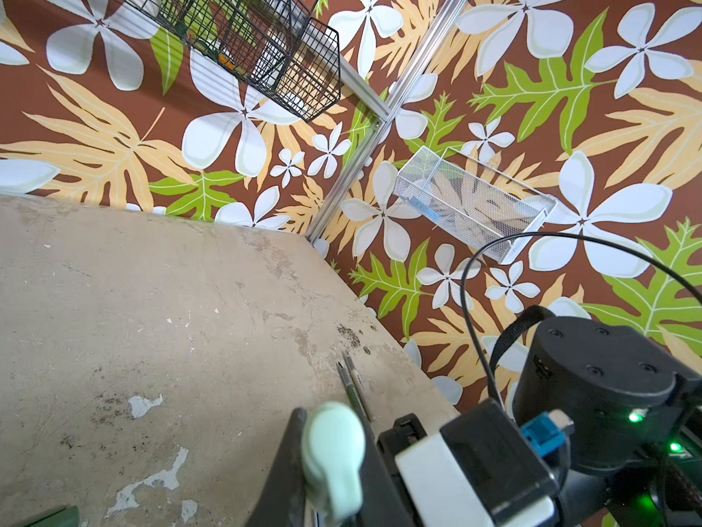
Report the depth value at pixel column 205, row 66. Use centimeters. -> 45 cm
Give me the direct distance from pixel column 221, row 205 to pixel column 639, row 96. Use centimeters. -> 81 cm
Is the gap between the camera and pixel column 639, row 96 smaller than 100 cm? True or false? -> true
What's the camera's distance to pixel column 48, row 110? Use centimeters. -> 35 cm
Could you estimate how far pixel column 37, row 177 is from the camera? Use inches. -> 15 in
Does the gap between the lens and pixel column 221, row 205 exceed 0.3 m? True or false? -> true
